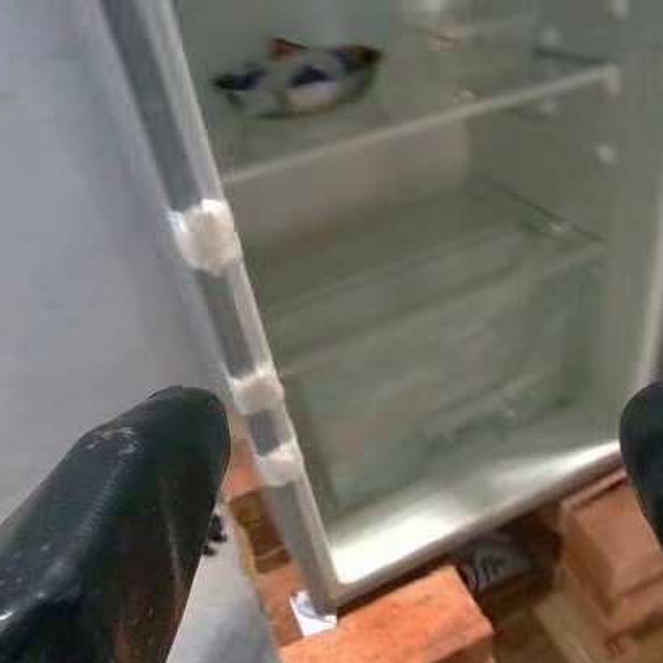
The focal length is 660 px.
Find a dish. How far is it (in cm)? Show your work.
Pixel: (296, 73)
Edges: (213, 83), (374, 70)
Span in the image = sqrt((374 - 213)**2 + (83 - 70)**2) = 162 px
Actual span ~ 14.1 cm
Depth = focal length * actual span / span in the image = 660 * 14.1 / 162 = 57.4 cm
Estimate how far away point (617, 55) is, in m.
0.573
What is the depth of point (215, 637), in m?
0.916
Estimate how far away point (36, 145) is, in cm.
71.6
